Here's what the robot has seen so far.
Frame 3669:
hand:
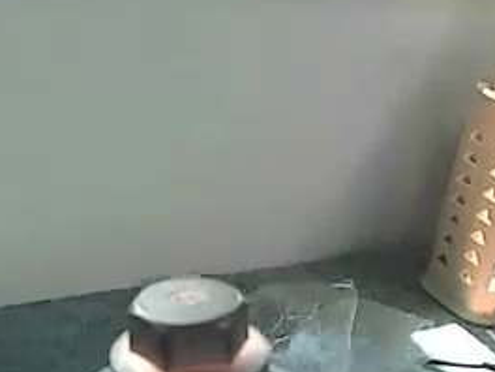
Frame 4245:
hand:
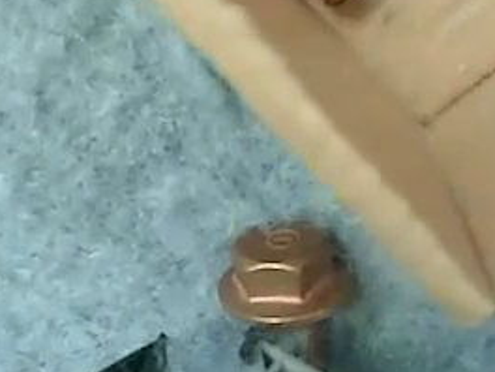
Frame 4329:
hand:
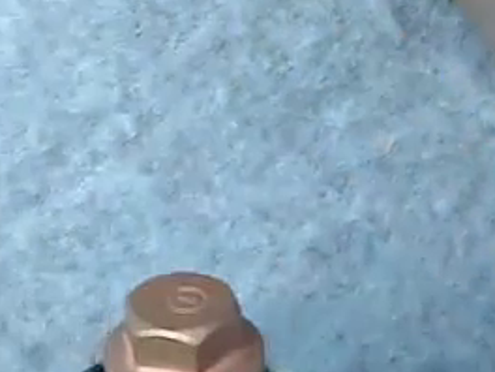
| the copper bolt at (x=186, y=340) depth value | 10.4cm |
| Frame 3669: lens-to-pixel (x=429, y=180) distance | 70.0cm |
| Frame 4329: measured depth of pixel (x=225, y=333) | 10.7cm |
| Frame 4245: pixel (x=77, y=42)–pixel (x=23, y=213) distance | 3.0cm |
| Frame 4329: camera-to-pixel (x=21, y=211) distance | 17.8cm |
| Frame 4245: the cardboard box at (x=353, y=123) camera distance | 8.6cm |
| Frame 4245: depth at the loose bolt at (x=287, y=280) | 12.5cm |
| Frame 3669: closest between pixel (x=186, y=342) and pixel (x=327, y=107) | pixel (x=186, y=342) |
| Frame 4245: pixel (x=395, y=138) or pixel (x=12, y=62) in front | pixel (x=395, y=138) |
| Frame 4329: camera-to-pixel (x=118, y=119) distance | 17.2cm |
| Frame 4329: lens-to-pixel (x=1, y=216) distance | 17.8cm |
